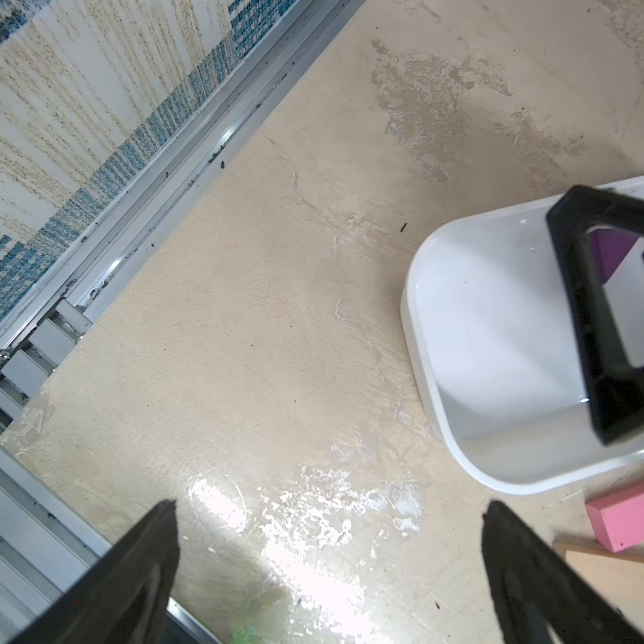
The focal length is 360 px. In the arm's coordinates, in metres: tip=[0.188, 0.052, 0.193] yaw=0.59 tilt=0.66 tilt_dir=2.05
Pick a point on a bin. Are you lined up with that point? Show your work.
Bin: pixel (475, 346)
Going straight down, the gripper lands at: (312, 432)
Gap right in the image: about 0.129 m
Gap up in the image: about 0.059 m
Image right, in the arm's axes = (cos(yaw), sin(yaw)) = (cos(0.59), sin(0.59)) = (0.831, 0.556)
Image up, in the arm's axes = (-sin(yaw), cos(yaw)) = (-0.556, 0.831)
Move = gap right * image right + gap up * image up = 0.129 * (0.831, 0.556) + 0.059 * (-0.556, 0.831) = (0.074, 0.121) m
Target = tip + move = (0.188, 0.052) + (0.074, 0.121) = (0.262, 0.173) m
Length of the move = sqrt(0.074^2 + 0.121^2) = 0.142 m
Lined up (within 0.02 m)? 0.142 >= 0.02, so no
